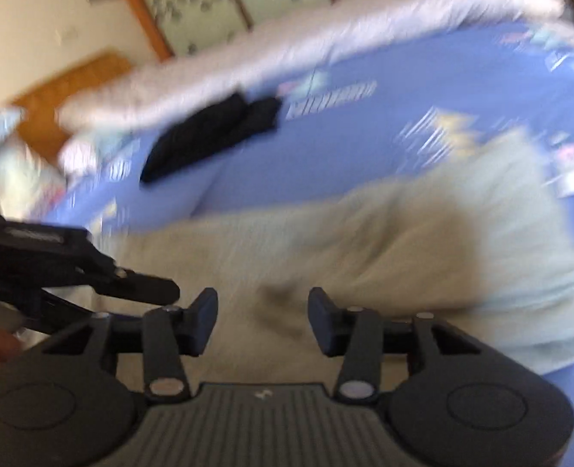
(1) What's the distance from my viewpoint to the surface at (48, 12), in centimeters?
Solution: 115.4 cm.
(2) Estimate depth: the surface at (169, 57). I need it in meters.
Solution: 1.981 m.
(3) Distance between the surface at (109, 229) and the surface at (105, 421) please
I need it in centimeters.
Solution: 50.5 cm.
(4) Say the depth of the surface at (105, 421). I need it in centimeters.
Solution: 4.3 cm.
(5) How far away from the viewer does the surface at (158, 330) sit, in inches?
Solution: 3.1 in.
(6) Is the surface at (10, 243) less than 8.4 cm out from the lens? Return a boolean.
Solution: False
